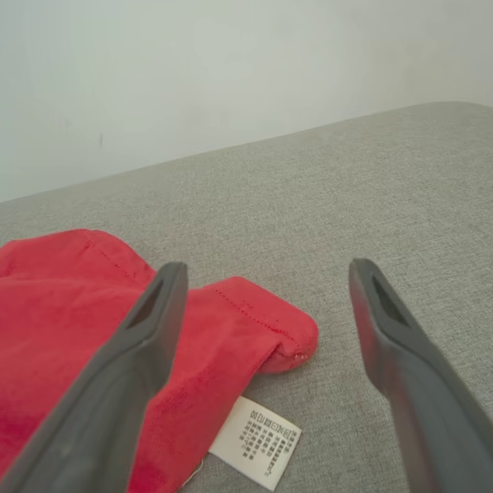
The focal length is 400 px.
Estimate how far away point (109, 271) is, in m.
0.239
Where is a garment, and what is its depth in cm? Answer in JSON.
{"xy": [25, 347], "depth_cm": 18.9}
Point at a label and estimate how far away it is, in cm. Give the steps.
Location: (256, 440)
Edge pixels: (239, 472), (274, 413)
Apparent span = √((274 − 239)² + (472 − 413)²) = 69 px
Real span ≈ 2.8 cm
Distance = focal length × real span / apparent span = 400 × 2.8 / 69 = 16.2 cm
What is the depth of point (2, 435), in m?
0.173
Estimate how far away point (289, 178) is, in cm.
34.6
